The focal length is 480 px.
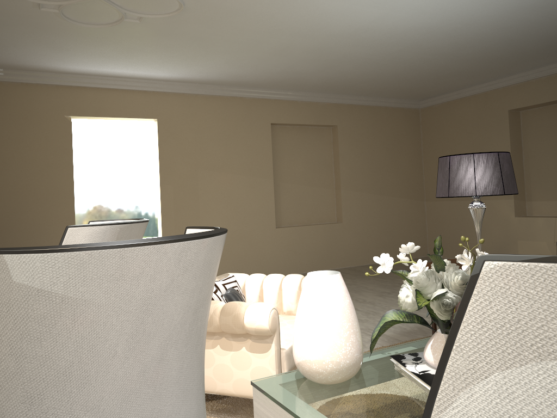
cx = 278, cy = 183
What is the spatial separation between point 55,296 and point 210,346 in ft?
5.35

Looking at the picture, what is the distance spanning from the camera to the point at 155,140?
552 centimetres

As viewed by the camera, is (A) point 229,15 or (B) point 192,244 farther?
(A) point 229,15

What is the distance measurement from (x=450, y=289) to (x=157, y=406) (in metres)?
1.23

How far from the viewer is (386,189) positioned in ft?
22.8

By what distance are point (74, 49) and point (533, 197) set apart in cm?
544

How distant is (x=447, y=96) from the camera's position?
22.4 feet

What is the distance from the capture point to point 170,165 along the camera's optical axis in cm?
549

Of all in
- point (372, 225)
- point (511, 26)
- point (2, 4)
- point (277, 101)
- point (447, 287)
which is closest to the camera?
point (447, 287)

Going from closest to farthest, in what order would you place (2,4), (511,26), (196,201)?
(2,4), (511,26), (196,201)

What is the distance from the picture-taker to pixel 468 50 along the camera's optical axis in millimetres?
4826

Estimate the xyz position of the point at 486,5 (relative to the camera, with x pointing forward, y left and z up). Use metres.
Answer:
(3.67, -1.58, 1.35)

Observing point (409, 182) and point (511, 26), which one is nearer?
point (511, 26)

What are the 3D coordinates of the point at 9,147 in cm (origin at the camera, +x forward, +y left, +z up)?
(474, 265, 35)

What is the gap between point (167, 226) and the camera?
543 centimetres

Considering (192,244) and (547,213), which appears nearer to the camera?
(192,244)

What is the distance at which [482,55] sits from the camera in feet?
16.4

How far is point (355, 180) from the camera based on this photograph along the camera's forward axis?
6700 mm

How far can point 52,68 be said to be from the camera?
4.77 m

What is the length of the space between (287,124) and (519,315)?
20.0 ft

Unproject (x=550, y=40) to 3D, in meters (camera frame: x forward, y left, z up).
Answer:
(4.61, -2.61, 1.36)

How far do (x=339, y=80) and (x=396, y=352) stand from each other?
156 inches

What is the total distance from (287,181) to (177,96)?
1807mm
